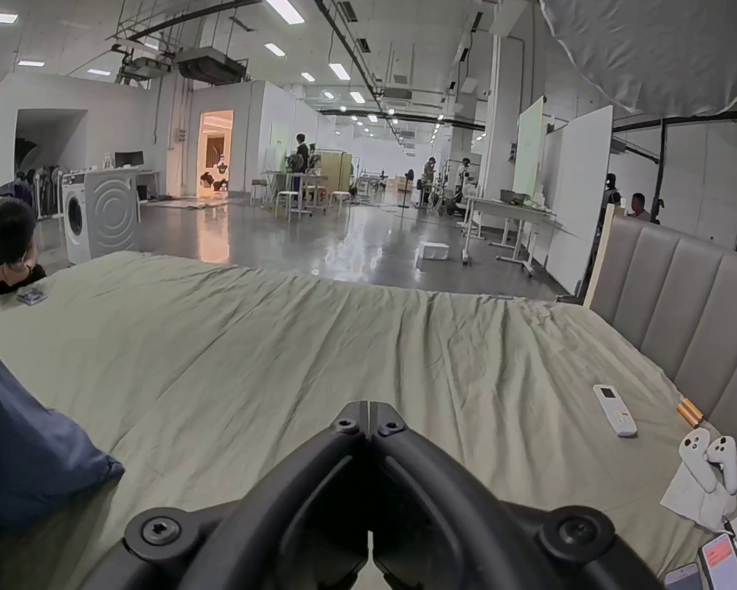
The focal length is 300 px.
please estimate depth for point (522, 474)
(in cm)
Point (522, 474) sits about 33.8cm away.
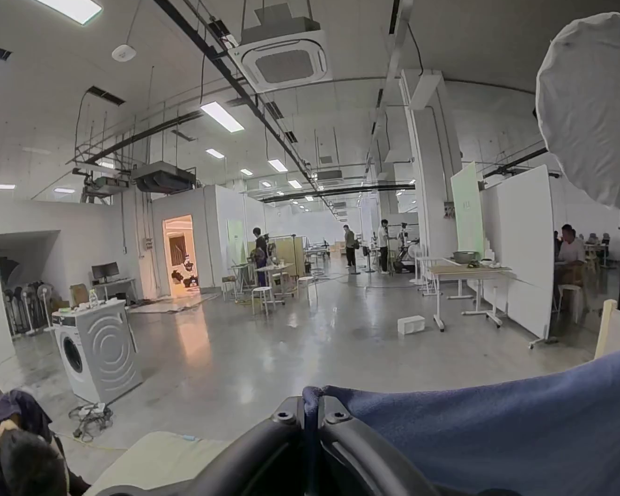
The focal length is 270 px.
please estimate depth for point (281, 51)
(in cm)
Point (281, 51) sits about 241.1cm away.
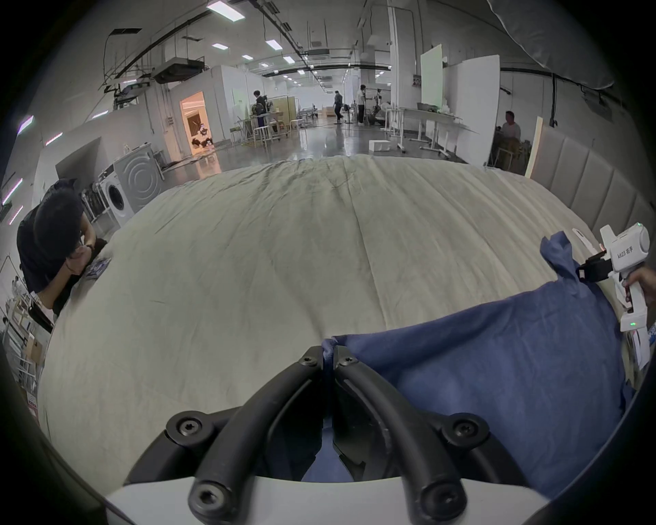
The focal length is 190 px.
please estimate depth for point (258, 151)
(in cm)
Point (258, 151) sits about 353.1cm away.
